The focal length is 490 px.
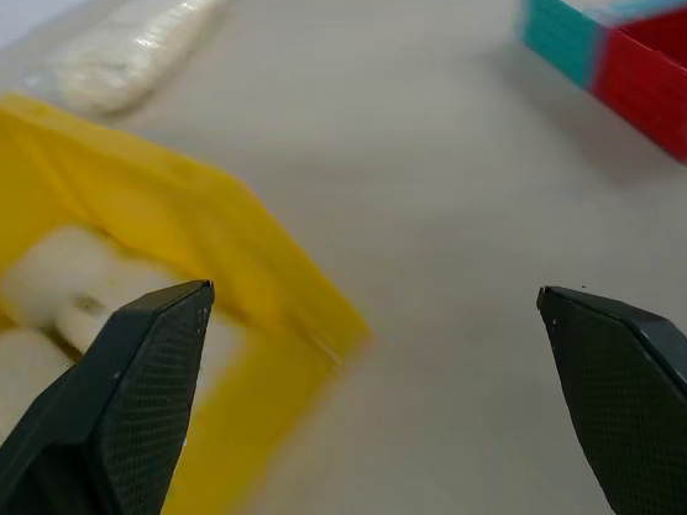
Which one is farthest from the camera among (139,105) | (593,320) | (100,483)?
(139,105)

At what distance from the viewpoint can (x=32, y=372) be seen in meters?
0.19

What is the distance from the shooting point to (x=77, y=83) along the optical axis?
1.176ft

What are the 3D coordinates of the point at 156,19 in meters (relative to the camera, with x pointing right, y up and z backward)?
(-0.152, 0.194, -0.399)

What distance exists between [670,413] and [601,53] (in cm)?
26.4

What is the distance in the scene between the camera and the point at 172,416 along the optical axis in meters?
0.07

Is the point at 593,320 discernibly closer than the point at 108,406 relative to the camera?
No

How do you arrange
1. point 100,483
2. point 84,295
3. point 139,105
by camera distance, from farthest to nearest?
point 139,105
point 84,295
point 100,483

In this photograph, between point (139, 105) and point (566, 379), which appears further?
point (139, 105)

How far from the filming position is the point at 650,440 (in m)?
0.07

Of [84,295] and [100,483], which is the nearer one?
[100,483]

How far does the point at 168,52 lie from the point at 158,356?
0.37 m

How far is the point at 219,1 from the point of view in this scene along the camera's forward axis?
1.423ft

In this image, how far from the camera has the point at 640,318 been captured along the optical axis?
2.87 inches

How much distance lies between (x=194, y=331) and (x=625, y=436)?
7.2cm

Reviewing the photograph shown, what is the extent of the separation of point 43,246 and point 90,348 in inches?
7.79

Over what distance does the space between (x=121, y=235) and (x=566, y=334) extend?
0.21 m

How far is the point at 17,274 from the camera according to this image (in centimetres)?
22.5

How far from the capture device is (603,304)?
3.21 inches

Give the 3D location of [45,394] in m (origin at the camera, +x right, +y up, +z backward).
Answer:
(-0.040, -0.018, -0.064)

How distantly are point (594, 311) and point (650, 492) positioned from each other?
0.090 ft

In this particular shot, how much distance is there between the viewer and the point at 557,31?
29.7 centimetres

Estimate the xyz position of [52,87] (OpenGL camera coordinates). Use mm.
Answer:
(-217, 127, -364)
